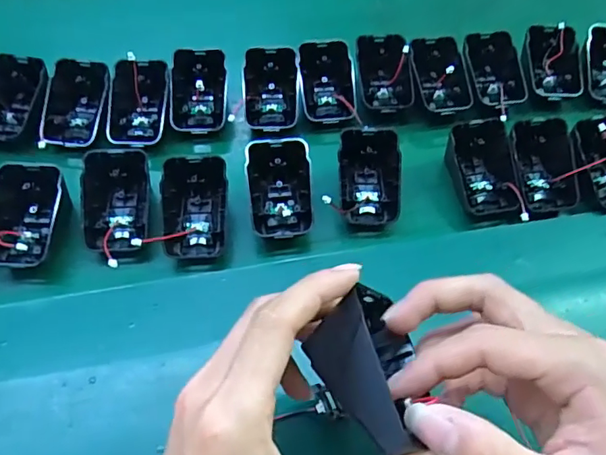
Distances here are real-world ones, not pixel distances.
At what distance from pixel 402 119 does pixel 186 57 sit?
188 mm

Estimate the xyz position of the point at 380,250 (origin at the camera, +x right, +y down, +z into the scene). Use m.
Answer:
(0.057, 0.017, 0.381)

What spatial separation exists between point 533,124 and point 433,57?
4.27 inches

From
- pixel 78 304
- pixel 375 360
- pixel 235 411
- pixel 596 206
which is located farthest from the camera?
pixel 596 206

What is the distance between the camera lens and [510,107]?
45.1 centimetres

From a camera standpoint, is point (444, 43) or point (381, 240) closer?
point (381, 240)

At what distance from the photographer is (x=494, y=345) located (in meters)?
0.21

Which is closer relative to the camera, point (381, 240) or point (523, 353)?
point (523, 353)

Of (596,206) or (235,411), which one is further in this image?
(596,206)

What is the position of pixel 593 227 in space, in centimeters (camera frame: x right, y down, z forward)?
(21.2, 0.0, 37.5)

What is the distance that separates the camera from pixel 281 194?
15.12 inches

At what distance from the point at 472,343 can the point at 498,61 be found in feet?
1.09

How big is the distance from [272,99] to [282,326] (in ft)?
0.94

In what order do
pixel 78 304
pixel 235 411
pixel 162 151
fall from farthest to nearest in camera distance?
1. pixel 162 151
2. pixel 78 304
3. pixel 235 411

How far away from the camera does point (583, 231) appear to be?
371 mm

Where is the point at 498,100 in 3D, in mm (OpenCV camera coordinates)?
(168, -109, 442)

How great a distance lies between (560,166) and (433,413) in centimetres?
27.2

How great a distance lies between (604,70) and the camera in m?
0.47

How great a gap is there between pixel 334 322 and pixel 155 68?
289 mm

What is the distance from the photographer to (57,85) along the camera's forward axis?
0.42 meters

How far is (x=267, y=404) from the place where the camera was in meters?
0.19

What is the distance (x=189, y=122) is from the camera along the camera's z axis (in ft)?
1.41

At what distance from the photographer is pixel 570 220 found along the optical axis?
0.38 m
